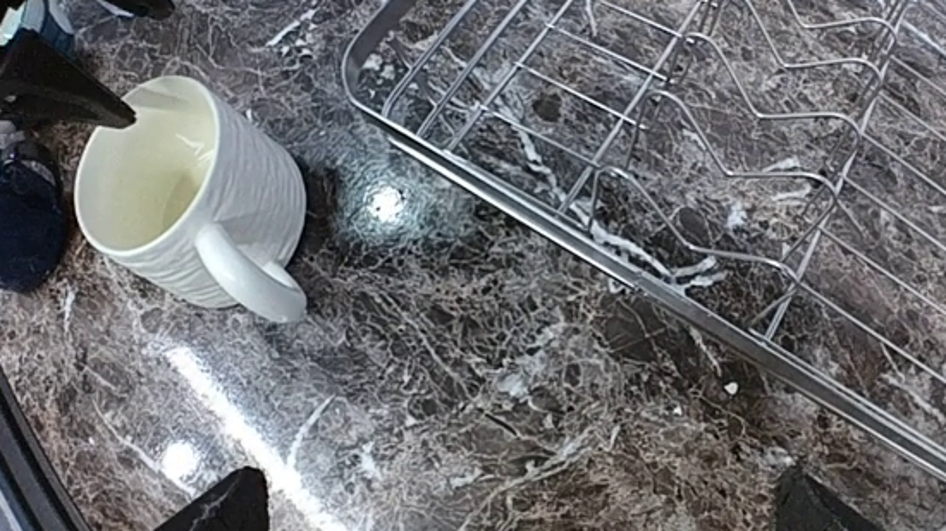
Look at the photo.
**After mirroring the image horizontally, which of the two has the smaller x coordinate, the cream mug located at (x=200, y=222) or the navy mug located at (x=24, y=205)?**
the cream mug

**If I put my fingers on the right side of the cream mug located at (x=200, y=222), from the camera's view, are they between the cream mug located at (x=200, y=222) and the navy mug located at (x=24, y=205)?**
no

